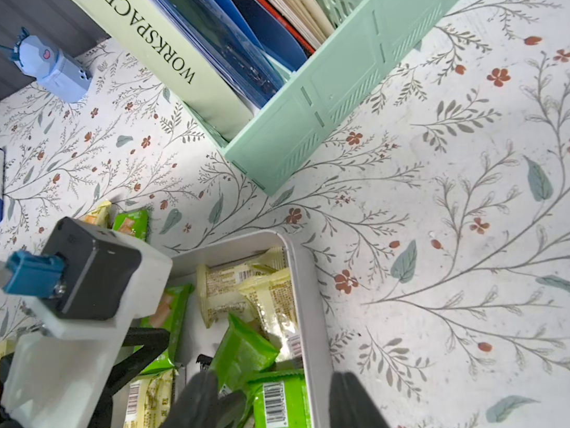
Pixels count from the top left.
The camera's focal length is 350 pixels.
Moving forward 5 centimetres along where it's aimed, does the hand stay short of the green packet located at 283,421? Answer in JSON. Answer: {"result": true}
